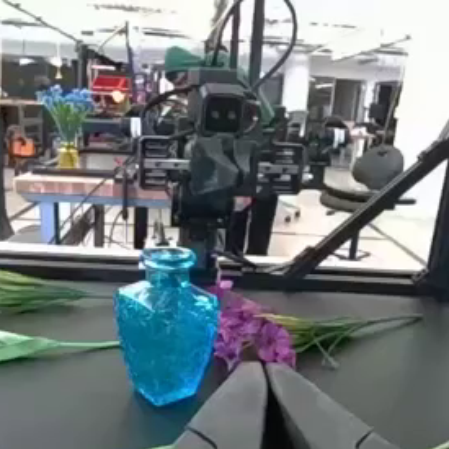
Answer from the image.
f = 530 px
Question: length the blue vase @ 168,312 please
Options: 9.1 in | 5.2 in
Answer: 5.2 in

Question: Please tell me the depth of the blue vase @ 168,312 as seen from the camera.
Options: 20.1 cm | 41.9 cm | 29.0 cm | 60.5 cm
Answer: 41.9 cm

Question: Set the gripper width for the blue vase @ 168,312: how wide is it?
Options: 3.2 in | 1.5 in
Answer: 3.2 in

